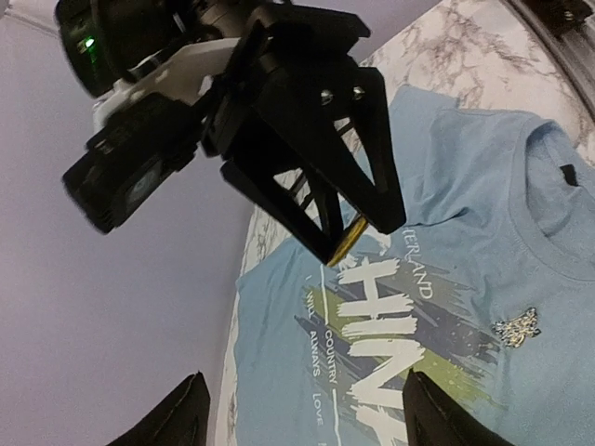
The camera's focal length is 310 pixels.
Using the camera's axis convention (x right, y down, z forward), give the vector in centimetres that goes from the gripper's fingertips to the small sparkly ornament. [17.5, 3.3, 12.0]
